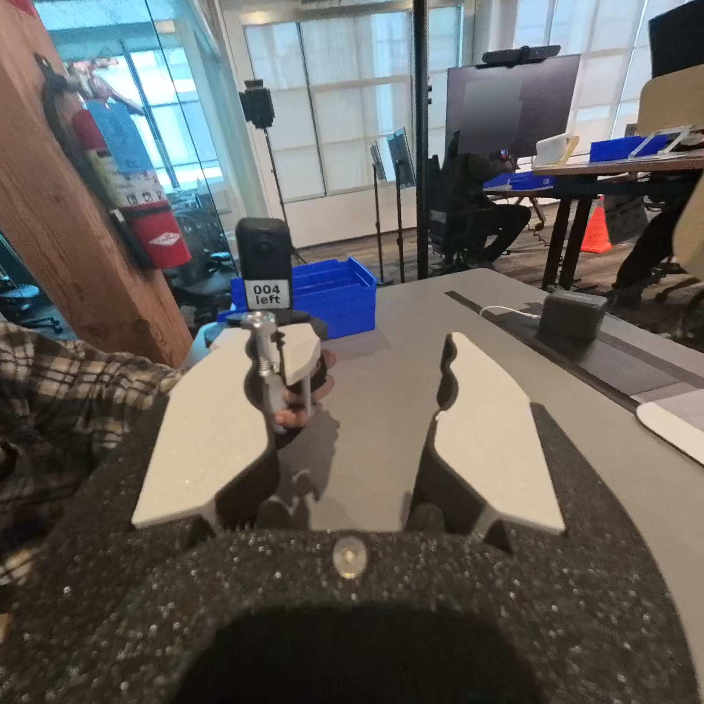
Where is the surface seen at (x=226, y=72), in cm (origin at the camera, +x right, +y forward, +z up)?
(-152.3, 357.1, 337.6)

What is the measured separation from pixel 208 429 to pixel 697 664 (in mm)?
305

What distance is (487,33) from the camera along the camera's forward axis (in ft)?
12.914

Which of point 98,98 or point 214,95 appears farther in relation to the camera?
point 214,95

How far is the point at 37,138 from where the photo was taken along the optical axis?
1.703 ft

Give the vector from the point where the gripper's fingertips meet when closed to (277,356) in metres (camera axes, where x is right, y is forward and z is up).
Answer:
(-0.047, 0.041, -0.012)

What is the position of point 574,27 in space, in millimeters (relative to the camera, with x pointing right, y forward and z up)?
(3309, 4387, 4823)

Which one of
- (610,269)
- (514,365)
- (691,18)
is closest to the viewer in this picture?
(514,365)

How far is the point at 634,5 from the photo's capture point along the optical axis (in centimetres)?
439.3

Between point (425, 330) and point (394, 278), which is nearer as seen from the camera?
point (425, 330)

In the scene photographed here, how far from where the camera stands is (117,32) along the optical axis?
127.67 inches

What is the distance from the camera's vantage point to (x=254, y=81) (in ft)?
8.816

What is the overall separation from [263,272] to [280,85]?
5.201 m

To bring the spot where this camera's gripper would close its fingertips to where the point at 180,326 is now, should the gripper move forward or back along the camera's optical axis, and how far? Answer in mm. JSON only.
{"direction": "forward", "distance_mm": 705}

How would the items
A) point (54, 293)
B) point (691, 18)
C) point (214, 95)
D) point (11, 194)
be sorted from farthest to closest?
point (214, 95) → point (691, 18) → point (54, 293) → point (11, 194)

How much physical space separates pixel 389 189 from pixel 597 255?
10.442 ft

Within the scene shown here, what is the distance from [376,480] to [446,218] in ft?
7.701

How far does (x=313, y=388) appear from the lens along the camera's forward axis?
0.814ft

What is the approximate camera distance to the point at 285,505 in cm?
29.3

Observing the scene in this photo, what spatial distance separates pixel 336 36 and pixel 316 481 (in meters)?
5.587

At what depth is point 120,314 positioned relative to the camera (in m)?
0.683

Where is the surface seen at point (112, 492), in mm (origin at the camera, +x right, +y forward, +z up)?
(-50, 61, -29)

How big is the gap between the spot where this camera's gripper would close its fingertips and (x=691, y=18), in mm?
2130

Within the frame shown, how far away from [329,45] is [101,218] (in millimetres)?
5035

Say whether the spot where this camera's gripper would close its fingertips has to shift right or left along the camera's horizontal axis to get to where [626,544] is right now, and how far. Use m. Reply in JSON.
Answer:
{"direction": "right", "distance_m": 0.051}

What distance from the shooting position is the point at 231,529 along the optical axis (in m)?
0.067

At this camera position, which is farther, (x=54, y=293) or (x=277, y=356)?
(x=54, y=293)
